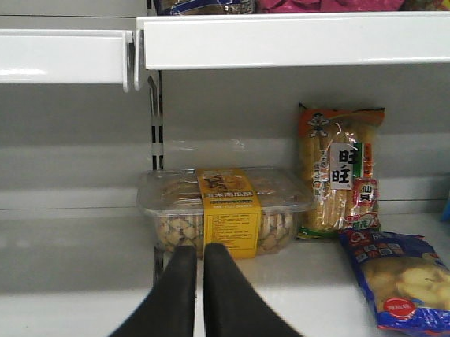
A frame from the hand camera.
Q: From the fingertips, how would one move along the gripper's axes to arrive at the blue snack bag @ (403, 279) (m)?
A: right by 0.232; down by 0.193; forward by 0.262
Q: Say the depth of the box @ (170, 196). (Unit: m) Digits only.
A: 0.524
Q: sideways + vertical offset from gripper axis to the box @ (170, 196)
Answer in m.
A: left by 0.032; down by 0.144
